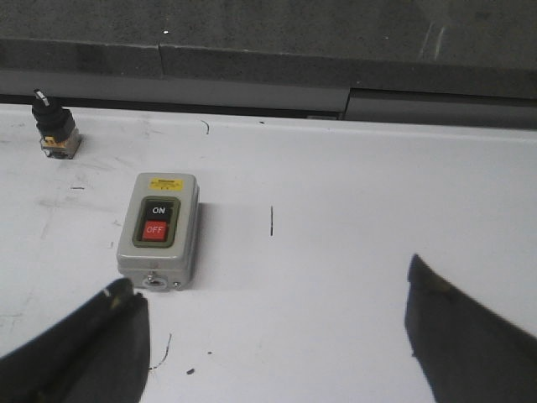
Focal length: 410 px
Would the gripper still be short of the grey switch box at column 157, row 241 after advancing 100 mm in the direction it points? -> Yep.
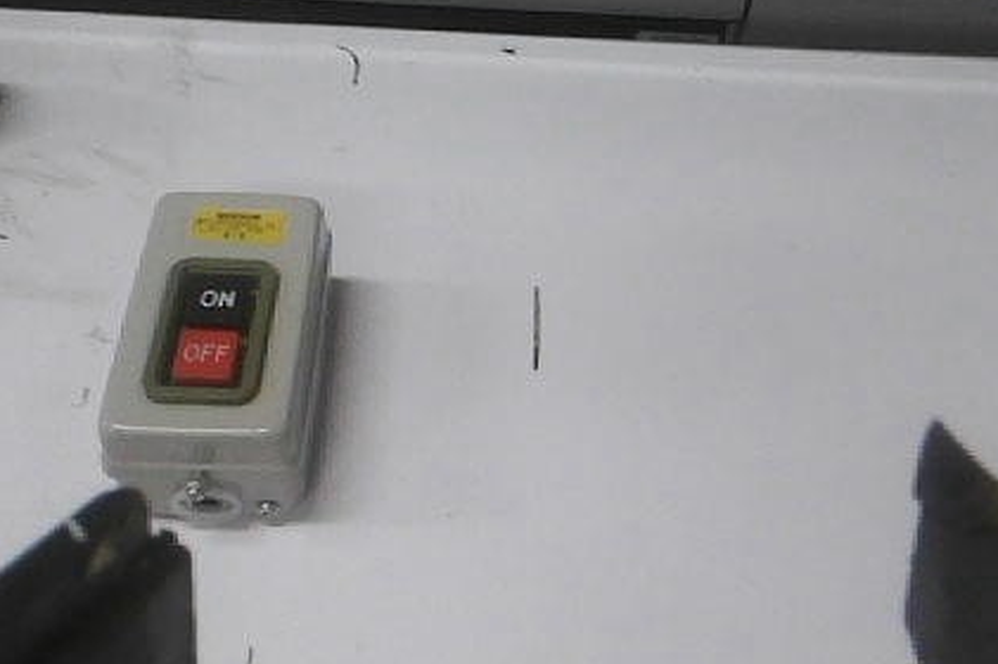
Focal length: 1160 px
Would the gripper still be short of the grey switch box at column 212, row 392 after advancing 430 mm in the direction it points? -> Nope.
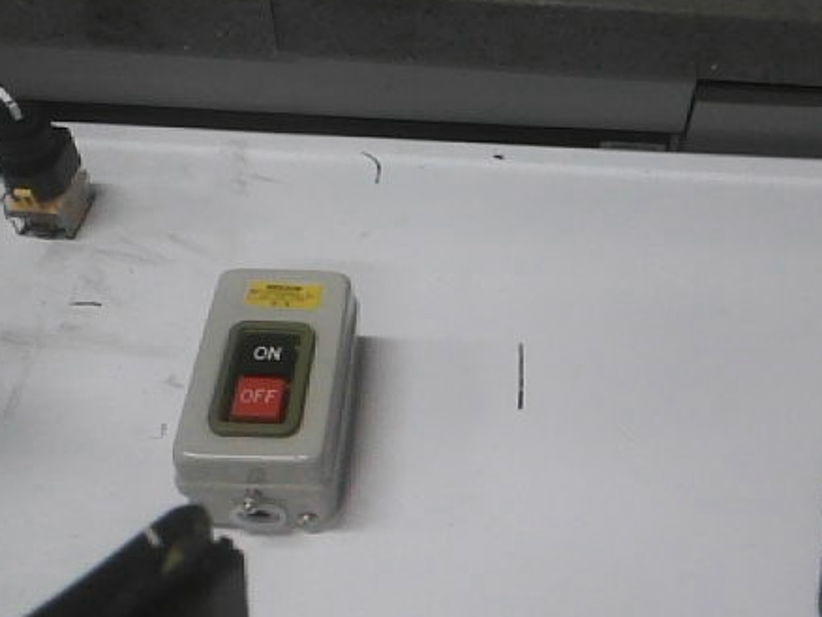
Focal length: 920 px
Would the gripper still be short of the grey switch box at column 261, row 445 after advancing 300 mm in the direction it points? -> Nope.
